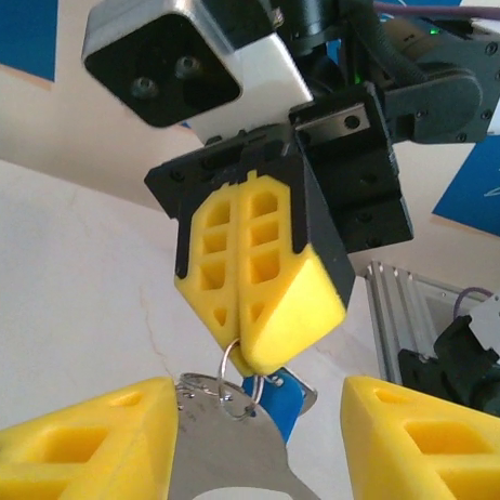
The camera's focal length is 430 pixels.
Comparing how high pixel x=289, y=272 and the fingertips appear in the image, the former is higher.
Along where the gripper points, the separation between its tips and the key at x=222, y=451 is 2.5 cm.
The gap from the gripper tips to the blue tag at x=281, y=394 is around 5.0 cm.
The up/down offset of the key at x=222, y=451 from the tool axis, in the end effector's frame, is 5.0 cm down.
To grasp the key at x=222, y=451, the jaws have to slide left.
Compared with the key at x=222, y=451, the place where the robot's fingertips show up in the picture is higher.
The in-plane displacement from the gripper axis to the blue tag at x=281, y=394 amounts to 0.8 cm right and 3.5 cm down.
